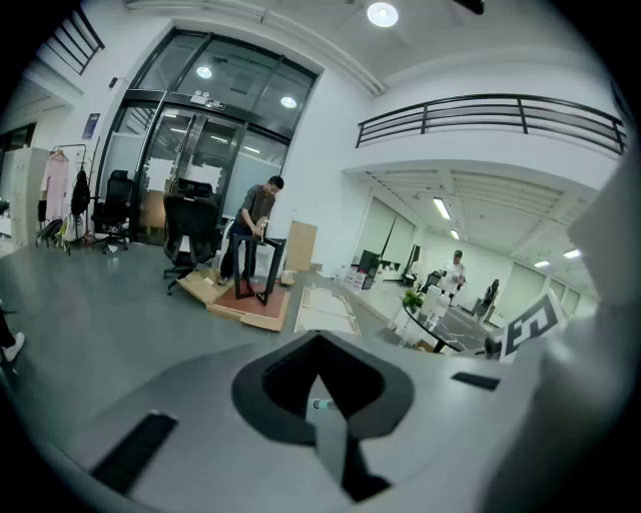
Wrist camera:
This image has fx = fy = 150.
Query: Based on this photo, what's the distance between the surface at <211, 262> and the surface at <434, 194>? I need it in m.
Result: Approximately 4.23 m.
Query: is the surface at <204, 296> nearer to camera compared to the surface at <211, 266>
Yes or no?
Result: Yes.
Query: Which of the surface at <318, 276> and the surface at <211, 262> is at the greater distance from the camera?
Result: The surface at <318, 276>.
